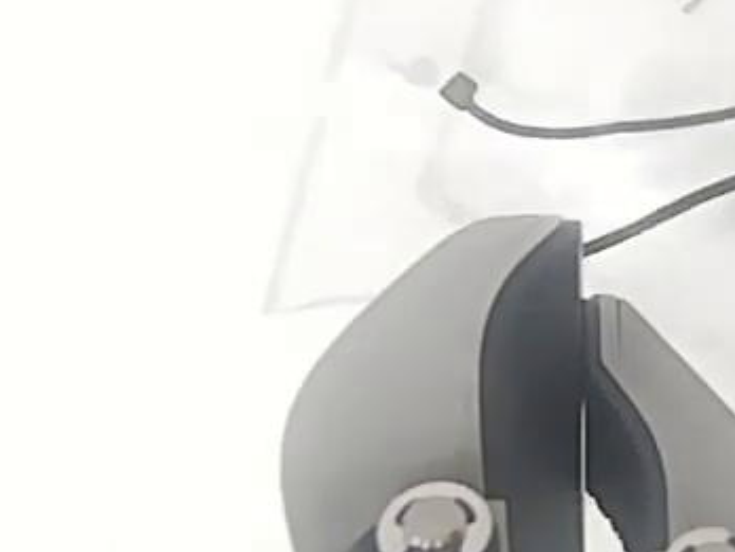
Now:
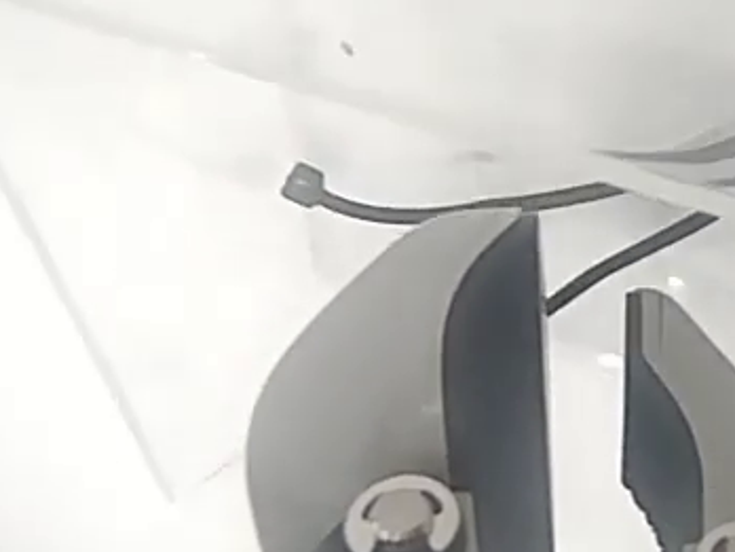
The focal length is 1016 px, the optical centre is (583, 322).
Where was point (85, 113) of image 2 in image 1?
[276, 114]
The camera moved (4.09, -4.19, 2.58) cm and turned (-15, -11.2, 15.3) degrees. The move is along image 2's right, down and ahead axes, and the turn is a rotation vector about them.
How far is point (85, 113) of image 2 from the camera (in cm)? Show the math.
Match in image 1: (276, 114)
Lens distortion: too large to triangulate
Depth ≈ 15.3 cm
